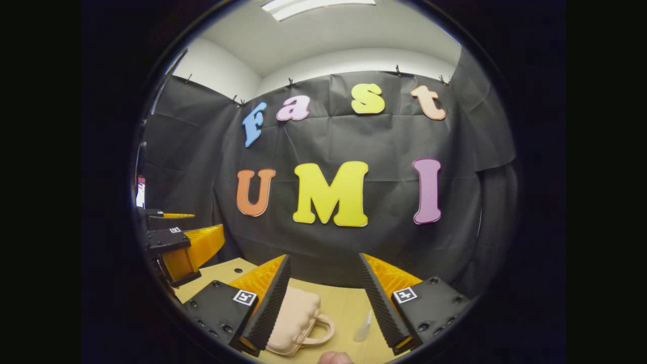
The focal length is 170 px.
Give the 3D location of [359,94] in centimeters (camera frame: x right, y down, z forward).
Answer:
(23.0, -69.3, 79.3)

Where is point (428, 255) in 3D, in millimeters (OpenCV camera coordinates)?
(529, 323, 640)

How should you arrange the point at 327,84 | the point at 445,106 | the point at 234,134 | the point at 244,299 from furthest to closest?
1. the point at 234,134
2. the point at 327,84
3. the point at 445,106
4. the point at 244,299

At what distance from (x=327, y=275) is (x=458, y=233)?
2.408ft

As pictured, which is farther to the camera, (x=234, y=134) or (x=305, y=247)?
(x=234, y=134)

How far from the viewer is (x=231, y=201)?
1117mm

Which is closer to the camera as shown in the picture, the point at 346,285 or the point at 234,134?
the point at 346,285

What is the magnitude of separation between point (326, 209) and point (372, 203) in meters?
0.231

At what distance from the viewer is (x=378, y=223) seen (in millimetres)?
730

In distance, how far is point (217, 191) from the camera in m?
1.185

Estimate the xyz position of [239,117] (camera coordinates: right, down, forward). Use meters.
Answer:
(-0.709, -0.803, 1.183)

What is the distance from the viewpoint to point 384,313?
66mm

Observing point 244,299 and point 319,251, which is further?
point 319,251

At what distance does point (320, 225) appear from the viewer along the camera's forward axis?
0.837 metres

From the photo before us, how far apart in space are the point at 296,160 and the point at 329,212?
1.236 feet

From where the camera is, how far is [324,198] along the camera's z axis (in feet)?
2.739

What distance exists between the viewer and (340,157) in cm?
81.9

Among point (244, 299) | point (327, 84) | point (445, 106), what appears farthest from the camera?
point (327, 84)

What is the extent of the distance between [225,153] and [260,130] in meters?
0.403

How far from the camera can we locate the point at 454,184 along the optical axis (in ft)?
2.034

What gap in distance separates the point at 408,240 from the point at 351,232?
28.7cm

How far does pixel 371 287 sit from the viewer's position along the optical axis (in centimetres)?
9.8

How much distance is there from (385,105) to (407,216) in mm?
674
